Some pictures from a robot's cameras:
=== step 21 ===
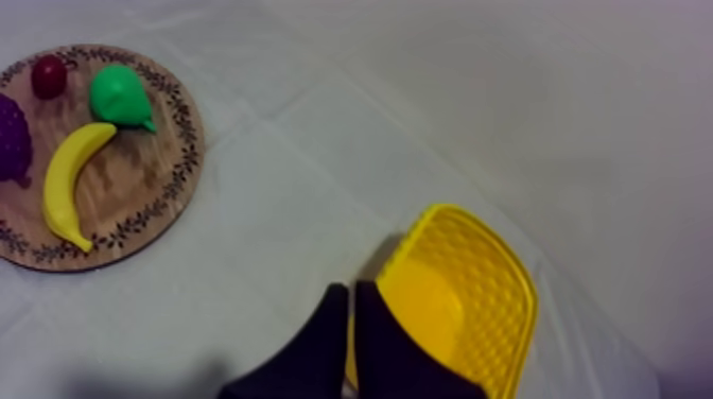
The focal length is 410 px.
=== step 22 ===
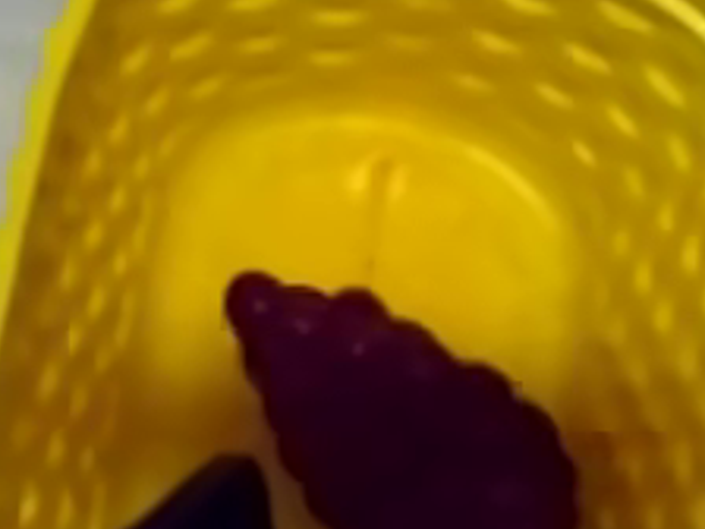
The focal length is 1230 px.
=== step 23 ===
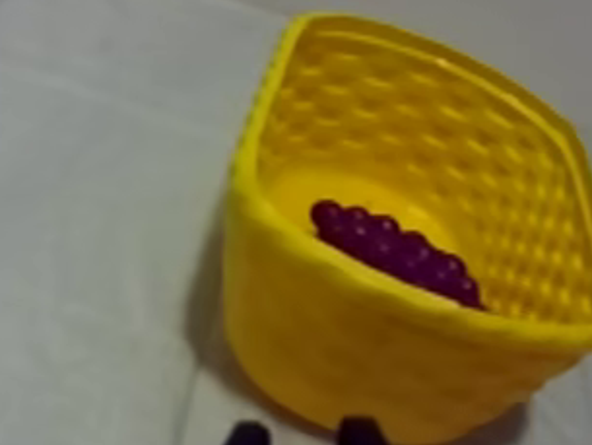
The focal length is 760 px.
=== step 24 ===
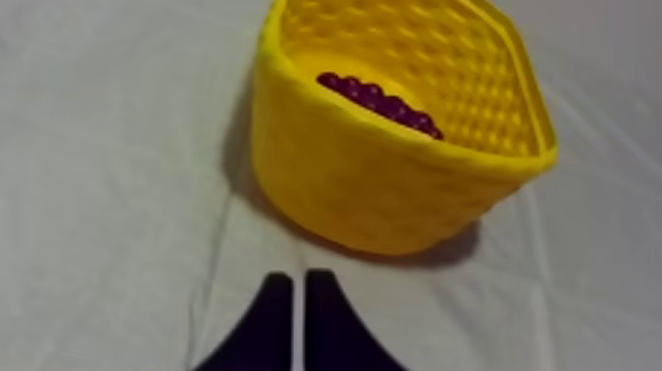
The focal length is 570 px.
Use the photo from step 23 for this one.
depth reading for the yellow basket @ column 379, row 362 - 11.0 in
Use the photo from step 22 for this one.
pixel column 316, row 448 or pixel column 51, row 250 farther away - pixel column 316, row 448
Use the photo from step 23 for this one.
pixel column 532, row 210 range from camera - 16.3 in
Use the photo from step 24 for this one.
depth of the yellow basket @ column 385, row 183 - 11.1 in
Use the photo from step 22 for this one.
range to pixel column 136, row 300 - 13.2 in
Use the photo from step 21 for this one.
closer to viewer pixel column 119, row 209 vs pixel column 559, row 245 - pixel column 119, row 209
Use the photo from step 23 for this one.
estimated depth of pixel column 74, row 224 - 14.9 in
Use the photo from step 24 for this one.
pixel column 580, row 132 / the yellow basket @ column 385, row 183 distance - 14.1 in
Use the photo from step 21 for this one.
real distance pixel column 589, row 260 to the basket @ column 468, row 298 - 11.2 in
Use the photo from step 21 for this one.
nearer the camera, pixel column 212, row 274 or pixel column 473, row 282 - pixel column 212, row 274
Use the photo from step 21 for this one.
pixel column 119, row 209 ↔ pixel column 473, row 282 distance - 16.2 in
